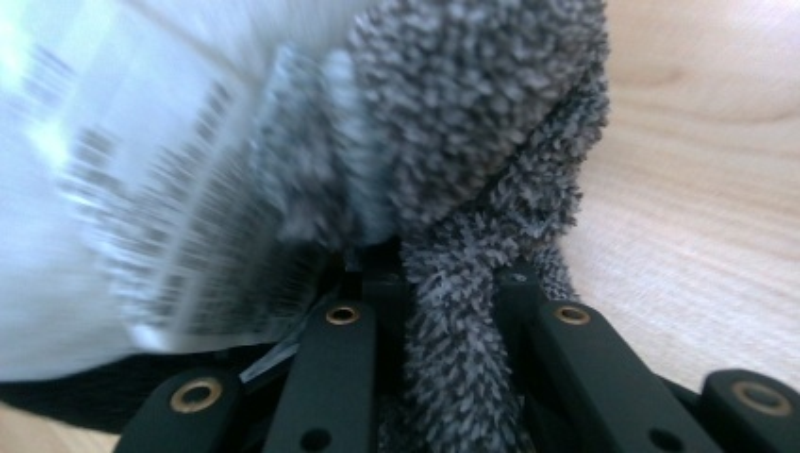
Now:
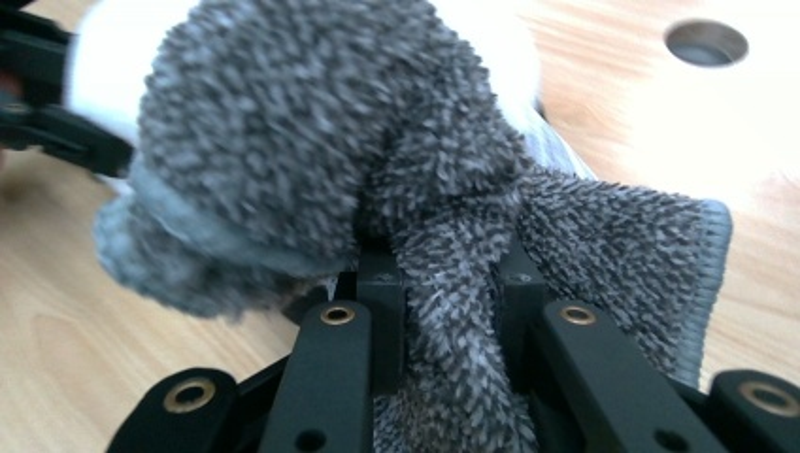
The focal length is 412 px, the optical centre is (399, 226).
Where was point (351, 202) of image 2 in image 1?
moved
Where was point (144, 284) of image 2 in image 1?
moved
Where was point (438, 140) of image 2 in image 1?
moved
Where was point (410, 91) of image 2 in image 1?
moved
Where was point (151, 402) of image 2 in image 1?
on the gripper
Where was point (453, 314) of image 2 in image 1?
moved
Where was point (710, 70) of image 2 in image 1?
out of view
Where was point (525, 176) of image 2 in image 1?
moved
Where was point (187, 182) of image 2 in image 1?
moved
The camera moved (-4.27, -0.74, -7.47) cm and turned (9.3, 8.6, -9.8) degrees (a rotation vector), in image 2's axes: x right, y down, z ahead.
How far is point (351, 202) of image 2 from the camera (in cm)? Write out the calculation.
Match in image 1: it moved, so can't triangulate
Depth ≈ 7.9 cm
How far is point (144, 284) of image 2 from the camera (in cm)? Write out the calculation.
Match in image 1: it moved, so can't triangulate
Depth ≈ 8.1 cm
